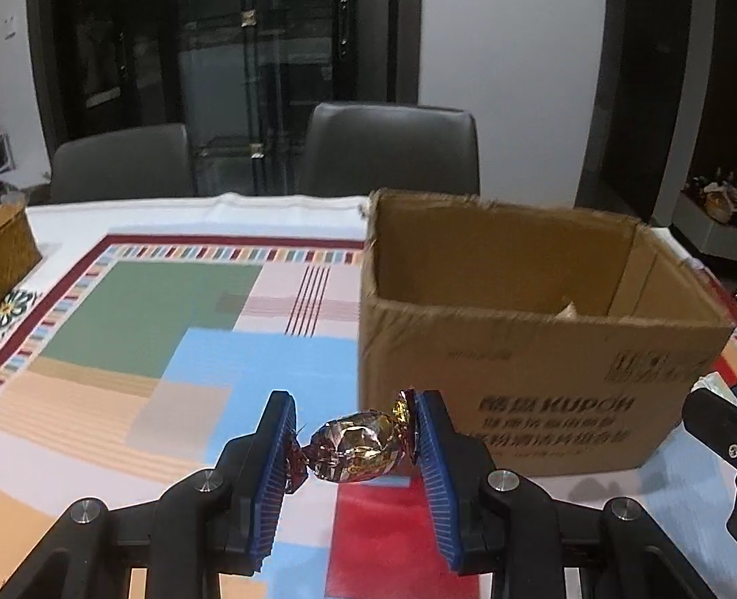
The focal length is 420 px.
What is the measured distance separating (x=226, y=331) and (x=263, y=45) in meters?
1.253

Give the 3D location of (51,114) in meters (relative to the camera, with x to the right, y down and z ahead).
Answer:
(-1.357, -0.800, 1.287)

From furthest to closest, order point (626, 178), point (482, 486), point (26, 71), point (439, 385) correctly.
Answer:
point (626, 178) > point (26, 71) > point (439, 385) > point (482, 486)

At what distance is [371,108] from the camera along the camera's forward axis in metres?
0.841

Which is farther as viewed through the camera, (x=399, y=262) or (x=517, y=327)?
(x=399, y=262)

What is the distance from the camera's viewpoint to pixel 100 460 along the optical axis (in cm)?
26.8

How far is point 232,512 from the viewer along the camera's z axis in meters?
0.067

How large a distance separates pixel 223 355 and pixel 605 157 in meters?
3.647

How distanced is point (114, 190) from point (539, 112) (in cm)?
123.2

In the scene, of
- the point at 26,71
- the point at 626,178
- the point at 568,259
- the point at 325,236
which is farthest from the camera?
the point at 626,178

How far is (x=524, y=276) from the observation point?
0.337 m

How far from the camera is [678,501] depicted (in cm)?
24.1

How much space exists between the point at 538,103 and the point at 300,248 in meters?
1.057

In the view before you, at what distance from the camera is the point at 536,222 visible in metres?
0.309

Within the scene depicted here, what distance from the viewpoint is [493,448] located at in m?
0.248

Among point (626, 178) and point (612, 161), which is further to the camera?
point (612, 161)

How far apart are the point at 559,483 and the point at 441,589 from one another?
12.0 cm

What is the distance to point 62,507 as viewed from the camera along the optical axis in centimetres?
22.7

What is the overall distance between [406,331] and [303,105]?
139.0 centimetres

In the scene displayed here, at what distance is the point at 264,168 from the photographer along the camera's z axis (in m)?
1.526

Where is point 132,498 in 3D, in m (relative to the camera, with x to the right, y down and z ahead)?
(-0.171, 0.147, 0.247)

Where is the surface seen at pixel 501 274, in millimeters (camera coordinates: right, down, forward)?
(111, -21, 338)
